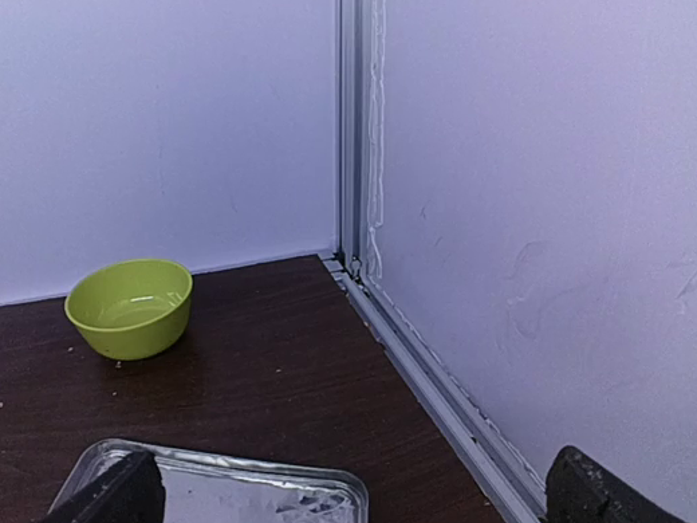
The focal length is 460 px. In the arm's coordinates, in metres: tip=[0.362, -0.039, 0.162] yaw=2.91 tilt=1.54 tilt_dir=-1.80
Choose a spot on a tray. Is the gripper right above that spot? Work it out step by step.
Tray: at (236, 511)
Where the gripper would land: below the picture
Error right in the picture ≈ -0.069 m
Error up in the picture ≈ 0.079 m
Picture right, in the arm's axes = (cos(yaw), sin(yaw)) = (cos(2.91), sin(2.91)) = (-0.973, 0.230)
Picture up, in the arm's axes = (-sin(yaw), cos(yaw)) = (-0.230, -0.973)
Move = error right · picture right + error up · picture up = -0.069 · (-0.973, 0.230) + 0.079 · (-0.230, -0.973) = (0.049, -0.093) m
Target = tip + move = (0.362, -0.039) + (0.049, -0.093) = (0.411, -0.132) m
Length of the move = √(0.049² + (-0.093)²) = 0.105 m
Lined up (within 0.02 m)? 0.105 ≥ 0.02, so no
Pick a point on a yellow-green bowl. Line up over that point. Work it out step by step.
Yellow-green bowl: at (129, 309)
Where the gripper would land: below the picture
Error right in the picture ≈ -0.203 m
Error up in the picture ≈ 0.260 m
Picture right, in the arm's axes = (cos(yaw), sin(yaw)) = (cos(2.91), sin(2.91)) = (-0.973, 0.230)
Picture up, in the arm's axes = (-sin(yaw), cos(yaw)) = (-0.230, -0.973)
Move = error right · picture right + error up · picture up = -0.203 · (-0.973, 0.230) + 0.260 · (-0.230, -0.973) = (0.138, -0.300) m
Target = tip + move = (0.362, -0.039) + (0.138, -0.300) = (0.500, -0.339) m
Length of the move = √(0.138² + (-0.300)²) = 0.330 m
Lined up already (within 0.02 m)? 0.330 ≥ 0.02, so no
